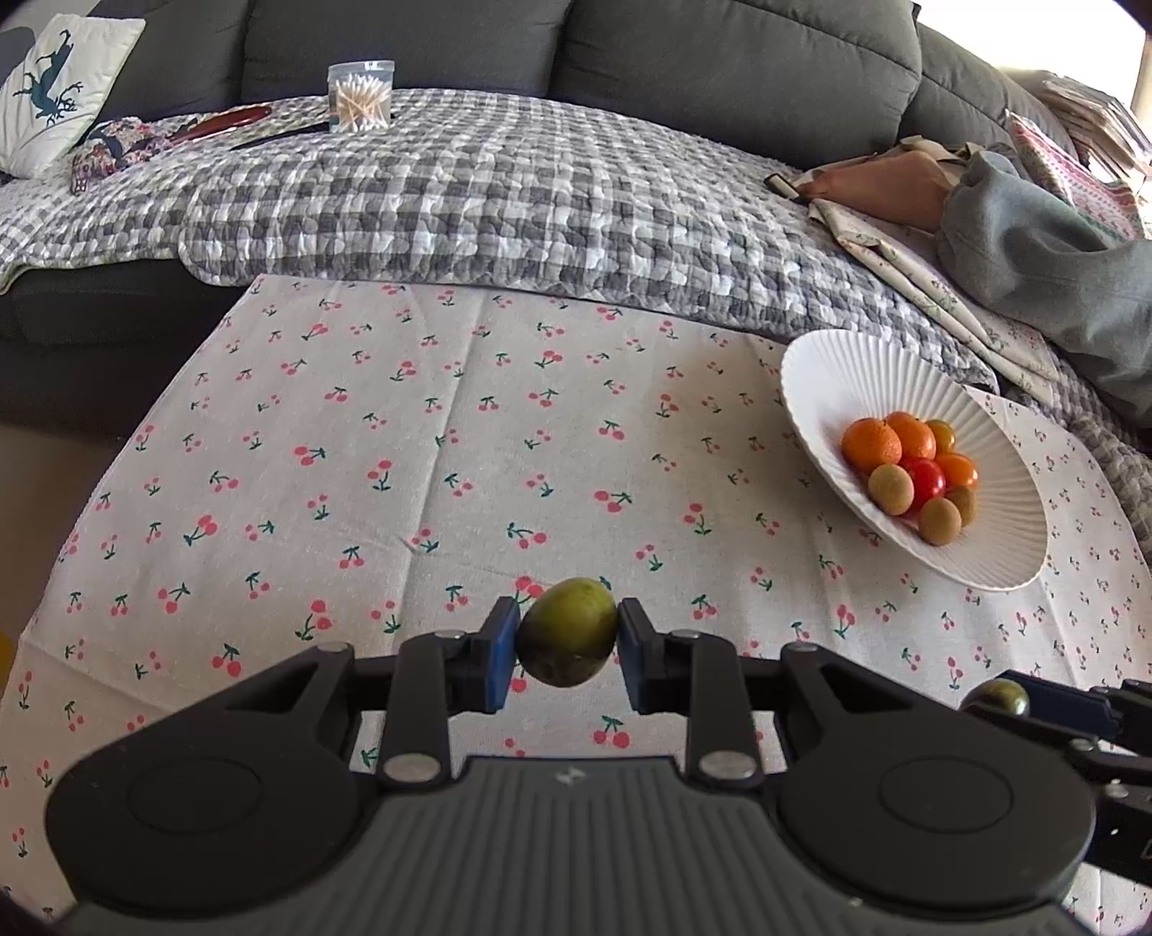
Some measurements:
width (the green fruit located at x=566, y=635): 2.4 cm
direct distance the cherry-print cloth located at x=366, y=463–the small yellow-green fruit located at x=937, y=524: 29.7 cm
